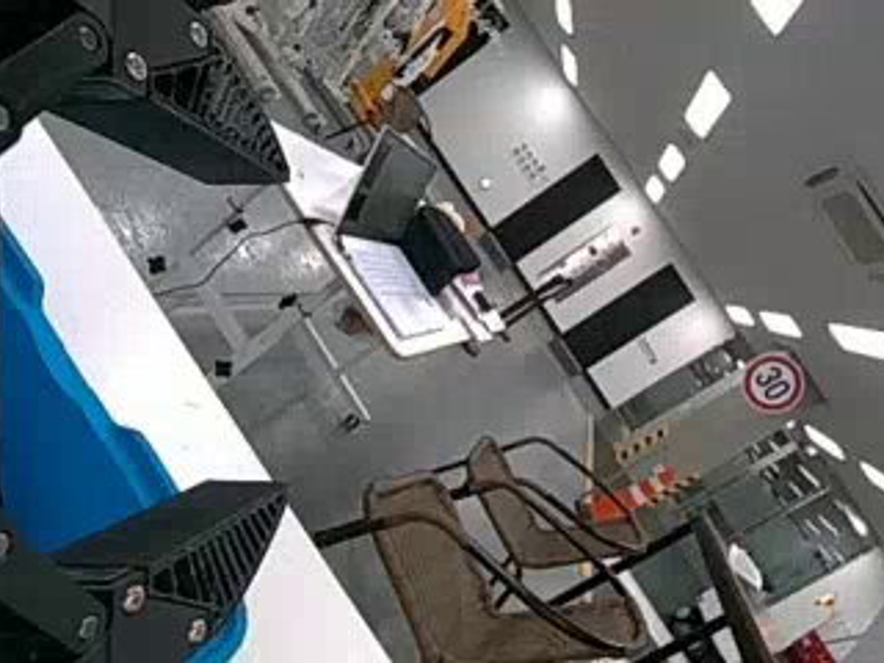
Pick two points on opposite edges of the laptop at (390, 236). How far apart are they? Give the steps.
Physical size ≈ 38.5 cm
Opposite edges: (381, 137), (399, 335)
Apparent size = √((399 - 381)² + (335 - 137)²) = 199 px
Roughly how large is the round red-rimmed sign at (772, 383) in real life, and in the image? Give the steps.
Physical size ≈ 46.0 cm
Opposite edges: (744, 383), (805, 383)
Apparent size = 805 - 744 = 61 px
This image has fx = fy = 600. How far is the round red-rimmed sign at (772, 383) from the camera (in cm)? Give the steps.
Depth = focal length · physical size / apparent size = 600 · 46.0 / 61 = 452.5 cm
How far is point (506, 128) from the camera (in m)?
8.668
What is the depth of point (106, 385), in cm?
40.8
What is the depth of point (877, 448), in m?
6.665
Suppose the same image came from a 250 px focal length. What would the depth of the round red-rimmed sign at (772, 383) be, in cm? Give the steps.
Depth = focal length · physical size / apparent size = 250 · 46.0 / 61 = 188.5 cm
